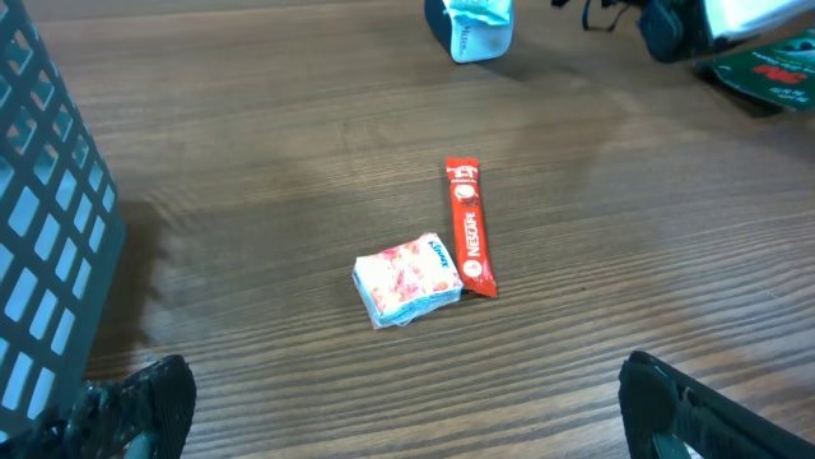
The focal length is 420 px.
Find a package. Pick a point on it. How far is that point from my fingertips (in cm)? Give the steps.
Where the fingertips would meet: pixel (404, 377), depth: about 9.5 cm
Package: pixel (405, 278), depth: about 30.4 cm
Ahead = object depth - fingertip depth = 30.4 - 9.5 = 20.9 cm
Right of the fingertips: about -0.2 cm
Down from the fingertips: about 0.1 cm
Distance = sqrt(ahead^2 + right^2 + down^2) = sqrt(20.9^2 + (-0.2)^2 + 0.1^2) = 20.9 cm
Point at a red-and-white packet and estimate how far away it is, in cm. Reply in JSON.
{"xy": [462, 166], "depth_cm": 40.7}
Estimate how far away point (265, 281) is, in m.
0.33
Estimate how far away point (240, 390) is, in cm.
27.7
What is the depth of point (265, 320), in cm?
30.8
